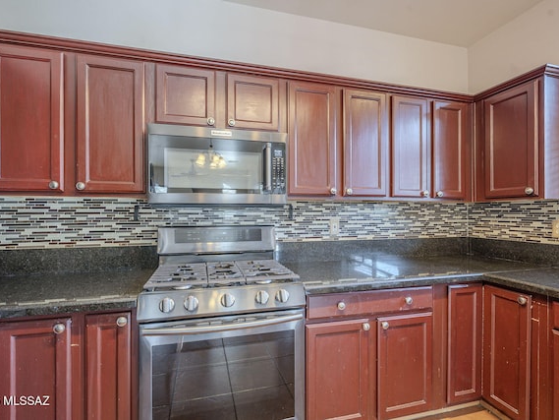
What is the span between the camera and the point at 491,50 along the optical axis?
228 cm

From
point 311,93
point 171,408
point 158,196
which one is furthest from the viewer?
point 311,93

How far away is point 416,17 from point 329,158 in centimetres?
130

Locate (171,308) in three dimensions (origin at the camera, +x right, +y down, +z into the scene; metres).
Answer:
(-0.46, 0.42, 1.25)

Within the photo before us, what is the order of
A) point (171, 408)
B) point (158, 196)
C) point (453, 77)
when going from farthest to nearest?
1. point (453, 77)
2. point (158, 196)
3. point (171, 408)

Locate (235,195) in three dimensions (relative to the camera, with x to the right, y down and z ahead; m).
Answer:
(-0.25, -0.08, 1.62)

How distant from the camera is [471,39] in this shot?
7.80ft

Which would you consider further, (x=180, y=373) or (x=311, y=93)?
(x=311, y=93)

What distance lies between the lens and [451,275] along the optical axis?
1.63 metres

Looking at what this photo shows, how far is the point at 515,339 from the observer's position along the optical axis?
1523mm

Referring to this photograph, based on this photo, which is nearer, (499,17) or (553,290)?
(553,290)

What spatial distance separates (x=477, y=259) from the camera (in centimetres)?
217

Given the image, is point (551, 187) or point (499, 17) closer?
point (551, 187)

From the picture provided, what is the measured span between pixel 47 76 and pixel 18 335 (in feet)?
3.88

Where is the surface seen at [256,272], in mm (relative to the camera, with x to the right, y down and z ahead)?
(-119, 332, 1542)

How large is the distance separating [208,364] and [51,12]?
7.05 ft

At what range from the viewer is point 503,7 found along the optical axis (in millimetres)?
1999

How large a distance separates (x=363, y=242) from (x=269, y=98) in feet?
4.01

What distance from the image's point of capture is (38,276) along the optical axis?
62.7 inches

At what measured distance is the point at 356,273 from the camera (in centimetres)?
165

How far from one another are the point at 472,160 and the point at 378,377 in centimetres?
161

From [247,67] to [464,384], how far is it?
2.20 meters

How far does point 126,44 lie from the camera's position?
183 centimetres
